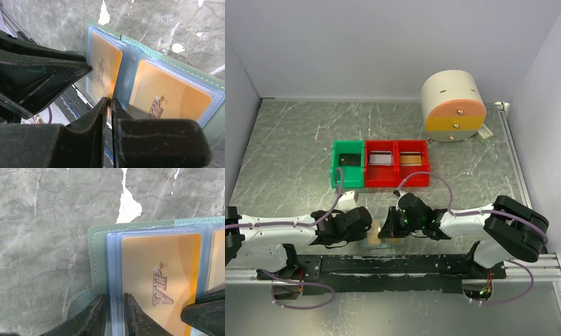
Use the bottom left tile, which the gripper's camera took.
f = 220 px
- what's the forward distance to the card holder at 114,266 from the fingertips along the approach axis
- 1.5 cm
